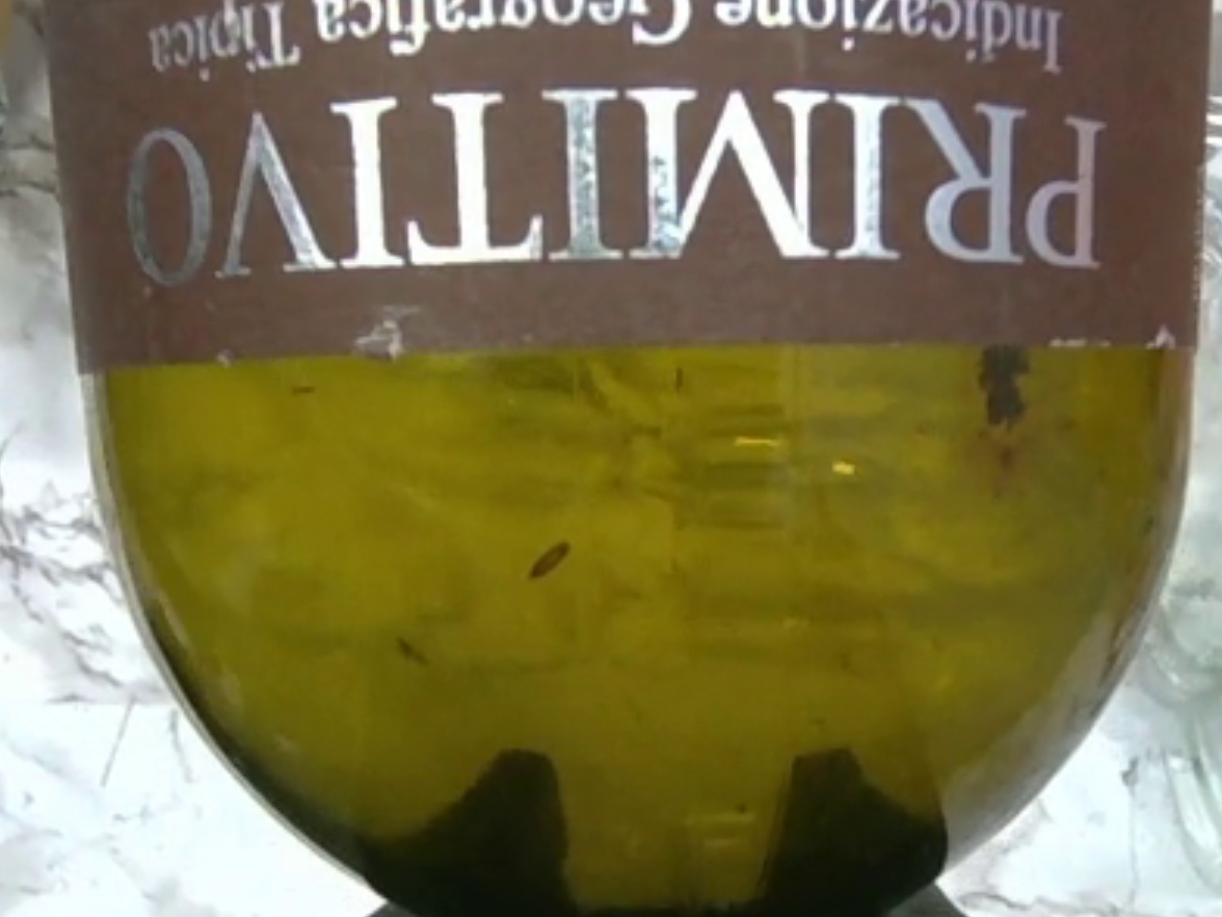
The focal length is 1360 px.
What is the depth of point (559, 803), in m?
0.083
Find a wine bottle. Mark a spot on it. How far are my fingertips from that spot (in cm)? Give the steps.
Where the fingertips would meet: at (692, 829), depth ≈ 14.9 cm
Wine bottle: at (637, 219), depth ≈ 7.1 cm
Forward = object depth - fingertip depth = 7.1 - 14.9 = -7.8 cm
Right of the fingertips ≈ 0.0 cm
Down from the fingertips ≈ -4.2 cm
Straight-line distance = sqrt(forward^2 + right^2 + down^2) = sqrt((-7.8)^2 + 0.0^2 + (-4.2)^2) = 8.9 cm
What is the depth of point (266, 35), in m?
0.073
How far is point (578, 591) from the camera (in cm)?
7.6
